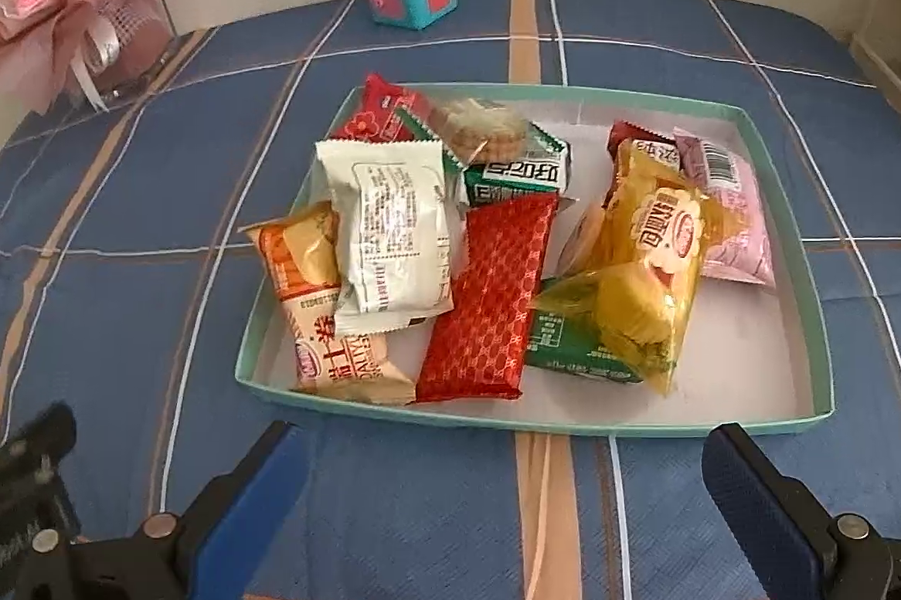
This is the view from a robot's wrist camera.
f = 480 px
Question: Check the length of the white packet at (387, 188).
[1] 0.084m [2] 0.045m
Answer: [1] 0.084m

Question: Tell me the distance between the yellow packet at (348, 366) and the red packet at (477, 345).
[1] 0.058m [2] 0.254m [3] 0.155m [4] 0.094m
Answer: [1] 0.058m

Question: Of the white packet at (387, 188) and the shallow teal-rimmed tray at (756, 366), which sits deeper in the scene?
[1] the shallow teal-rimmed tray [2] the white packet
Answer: [1] the shallow teal-rimmed tray

